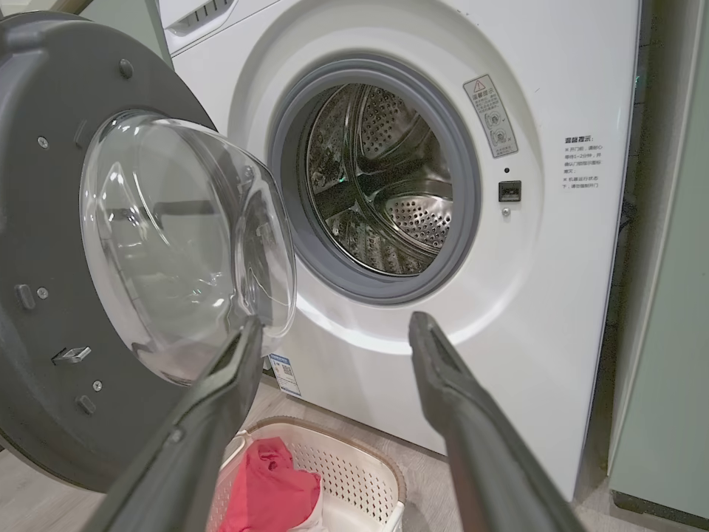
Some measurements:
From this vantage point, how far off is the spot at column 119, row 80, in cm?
29.1 cm.
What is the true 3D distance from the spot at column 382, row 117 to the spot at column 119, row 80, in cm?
I'd say 54.4 cm.
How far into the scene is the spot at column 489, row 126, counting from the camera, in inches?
Somewhere near 14.9 in.
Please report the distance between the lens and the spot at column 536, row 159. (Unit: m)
0.367 m, roughly.
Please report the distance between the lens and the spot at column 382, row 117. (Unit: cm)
That's 74.8 cm.
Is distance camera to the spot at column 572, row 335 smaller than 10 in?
no
